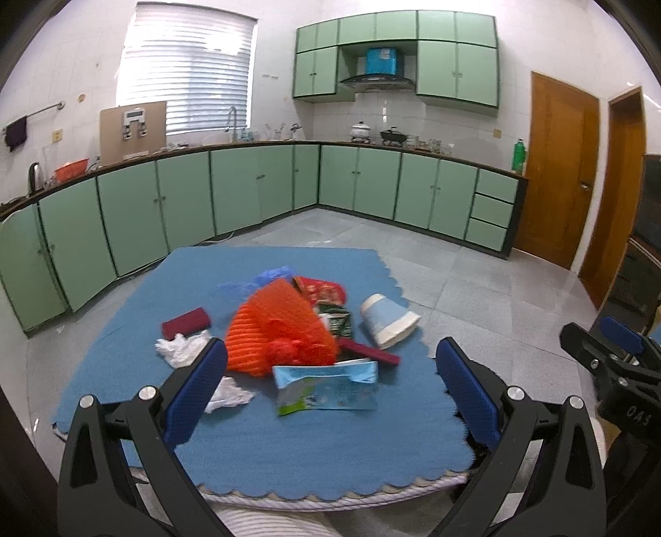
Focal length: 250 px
> Checking: how far is the surface at (x=536, y=203) from my camera right now? A rough figure will do.
193 cm
> Compute the depth of the surface at (x=399, y=224) in camera coordinates. A rough figure will do.
242 cm
> Along the viewing direction, how far away is the surface at (x=415, y=180)? A rough figure will do.
215 cm
> Depth of the surface at (x=223, y=260) from the viewer? A rough figure will do.
58 cm
